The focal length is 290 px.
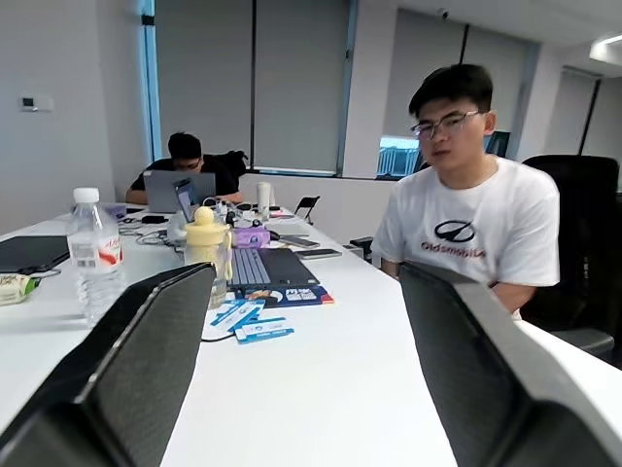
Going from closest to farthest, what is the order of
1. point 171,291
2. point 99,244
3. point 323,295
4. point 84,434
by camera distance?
point 84,434 → point 171,291 → point 99,244 → point 323,295

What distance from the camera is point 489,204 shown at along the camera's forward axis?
0.79m

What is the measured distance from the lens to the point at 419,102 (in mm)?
782

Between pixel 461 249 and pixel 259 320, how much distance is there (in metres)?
0.62

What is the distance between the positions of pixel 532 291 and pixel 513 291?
0.05m

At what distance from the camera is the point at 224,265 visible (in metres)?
0.57

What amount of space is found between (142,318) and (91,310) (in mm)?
522

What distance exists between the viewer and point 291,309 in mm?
594

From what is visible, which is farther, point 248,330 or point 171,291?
point 248,330

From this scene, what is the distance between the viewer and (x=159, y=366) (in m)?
0.07

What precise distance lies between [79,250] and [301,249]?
2.433 ft

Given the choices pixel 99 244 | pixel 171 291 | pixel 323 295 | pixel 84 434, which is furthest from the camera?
pixel 323 295

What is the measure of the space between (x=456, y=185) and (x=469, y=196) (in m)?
0.05

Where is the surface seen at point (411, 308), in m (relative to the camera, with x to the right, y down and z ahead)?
(0.032, 0.018, 0.093)

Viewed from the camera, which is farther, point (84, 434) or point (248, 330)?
point (248, 330)

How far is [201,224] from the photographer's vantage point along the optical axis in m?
0.54

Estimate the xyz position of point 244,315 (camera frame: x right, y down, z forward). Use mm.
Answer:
(-120, 120, 550)

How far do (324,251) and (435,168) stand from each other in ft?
1.55

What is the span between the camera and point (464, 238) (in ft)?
2.73

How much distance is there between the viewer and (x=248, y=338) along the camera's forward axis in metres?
0.49

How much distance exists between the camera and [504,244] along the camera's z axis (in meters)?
0.80

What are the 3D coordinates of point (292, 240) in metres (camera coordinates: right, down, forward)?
(-0.069, -0.043, 1.226)

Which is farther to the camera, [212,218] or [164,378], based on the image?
[212,218]
